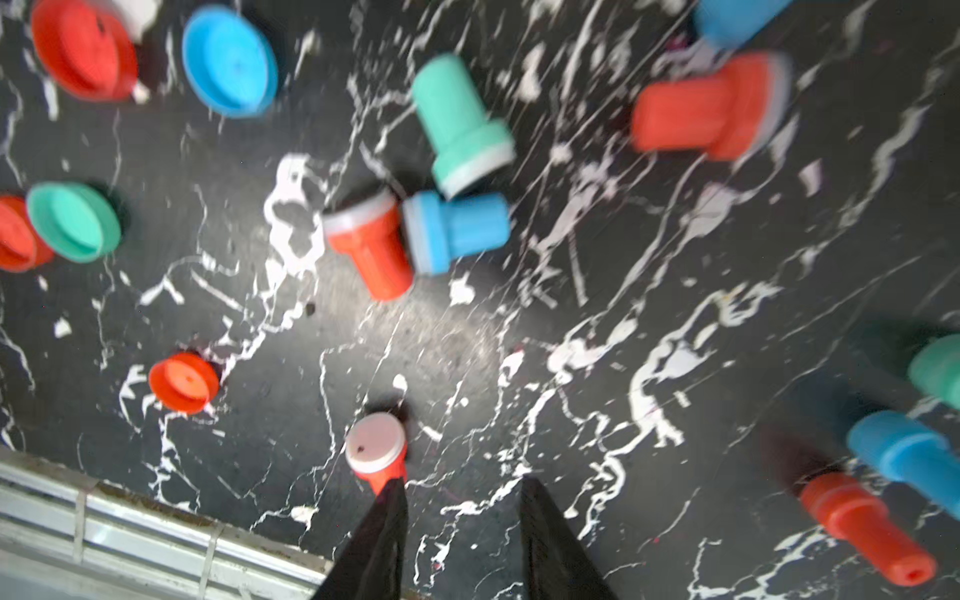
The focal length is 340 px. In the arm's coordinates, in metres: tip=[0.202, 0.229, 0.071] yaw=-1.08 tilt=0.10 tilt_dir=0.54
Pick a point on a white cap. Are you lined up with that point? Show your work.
White cap: at (375, 438)
Going straight down, the gripper lands at: (469, 370)
Gap right in the image: about -0.041 m
Gap up in the image: about -0.024 m
Image right, in the arm's axes = (cos(yaw), sin(yaw)) = (cos(-1.08), sin(-1.08)) = (0.471, -0.882)
Image up, in the arm's axes = (-sin(yaw), cos(yaw)) = (0.882, 0.471)
Move = gap right * image right + gap up * image up = -0.041 * (0.471, -0.882) + (-0.024) * (0.882, 0.471) = (-0.040, 0.025) m
Target = tip + move = (0.202, 0.229) + (-0.040, 0.025) = (0.162, 0.254) m
Distance to move = sqrt((-0.040)^2 + 0.025^2) = 0.047 m
Lined up (within 0.02 m)? 0.047 >= 0.02, so no
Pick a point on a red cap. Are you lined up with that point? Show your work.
Red cap: at (185, 382)
Going straight down, the gripper lands at: (469, 370)
Gap right in the image: about -0.134 m
Gap up in the image: about -0.008 m
Image right, in the arm's axes = (cos(yaw), sin(yaw)) = (cos(-1.08), sin(-1.08)) = (0.471, -0.882)
Image up, in the arm's axes = (-sin(yaw), cos(yaw)) = (0.882, 0.471)
Move = gap right * image right + gap up * image up = -0.134 * (0.471, -0.882) + (-0.008) * (0.882, 0.471) = (-0.070, 0.114) m
Target = tip + move = (0.202, 0.229) + (-0.070, 0.114) = (0.132, 0.343) m
Distance to move = sqrt((-0.070)^2 + 0.114^2) = 0.134 m
Lined up (within 0.02 m)? 0.134 >= 0.02, so no
